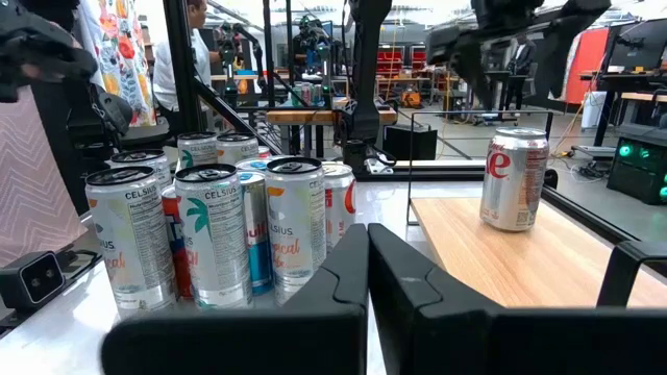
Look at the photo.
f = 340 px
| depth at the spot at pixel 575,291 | 308 mm |
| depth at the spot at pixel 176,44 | 683 mm |
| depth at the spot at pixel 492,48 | 378 mm |
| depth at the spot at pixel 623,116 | 3491 mm |
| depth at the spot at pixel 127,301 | 317 mm |
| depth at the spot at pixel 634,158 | 2973 mm |
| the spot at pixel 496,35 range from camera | 373 mm |
